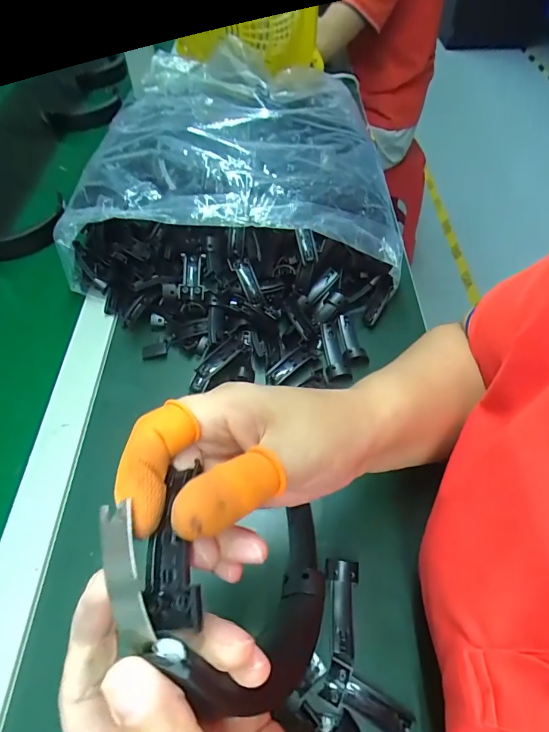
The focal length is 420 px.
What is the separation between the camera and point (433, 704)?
0.929 ft

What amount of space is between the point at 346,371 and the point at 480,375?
150mm

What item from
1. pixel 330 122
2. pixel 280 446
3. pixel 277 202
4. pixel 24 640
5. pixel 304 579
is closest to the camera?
pixel 280 446

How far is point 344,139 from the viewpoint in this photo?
0.51m

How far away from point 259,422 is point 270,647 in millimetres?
106

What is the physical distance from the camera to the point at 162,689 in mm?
129

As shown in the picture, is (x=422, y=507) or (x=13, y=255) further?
(x=13, y=255)

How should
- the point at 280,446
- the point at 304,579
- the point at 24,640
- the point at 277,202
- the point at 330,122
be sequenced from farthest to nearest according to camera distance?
the point at 330,122 → the point at 277,202 → the point at 24,640 → the point at 304,579 → the point at 280,446

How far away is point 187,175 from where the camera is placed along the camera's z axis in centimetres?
44.1

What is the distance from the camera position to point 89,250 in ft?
1.55

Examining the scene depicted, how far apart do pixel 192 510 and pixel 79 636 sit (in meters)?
0.07

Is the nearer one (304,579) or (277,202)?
(304,579)

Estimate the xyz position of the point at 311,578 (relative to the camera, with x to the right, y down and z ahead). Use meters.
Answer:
(0.021, 0.120, 0.235)

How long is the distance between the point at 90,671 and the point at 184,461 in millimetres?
82

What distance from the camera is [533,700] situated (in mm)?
175

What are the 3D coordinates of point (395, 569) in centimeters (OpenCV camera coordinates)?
(9.5, 16.0, 32.6)

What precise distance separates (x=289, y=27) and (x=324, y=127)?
11.18 inches

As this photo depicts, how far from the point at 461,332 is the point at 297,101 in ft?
1.27

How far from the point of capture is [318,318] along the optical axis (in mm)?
448

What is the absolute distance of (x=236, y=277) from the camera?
1.458ft

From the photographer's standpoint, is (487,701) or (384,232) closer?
(487,701)

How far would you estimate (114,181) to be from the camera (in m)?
0.44

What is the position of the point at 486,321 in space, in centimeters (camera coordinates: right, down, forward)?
(15.0, -3.2, 29.4)
